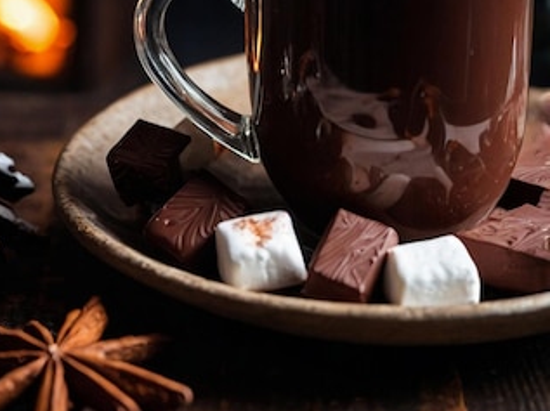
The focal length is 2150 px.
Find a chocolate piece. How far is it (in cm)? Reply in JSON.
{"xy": [193, 219], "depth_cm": 59.8}
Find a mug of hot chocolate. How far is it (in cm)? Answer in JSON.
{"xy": [368, 37], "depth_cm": 58.8}
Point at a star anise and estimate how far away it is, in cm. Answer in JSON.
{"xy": [66, 375], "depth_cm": 55.4}
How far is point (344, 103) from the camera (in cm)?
59.4
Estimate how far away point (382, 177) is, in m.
0.599
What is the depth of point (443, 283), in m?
0.563
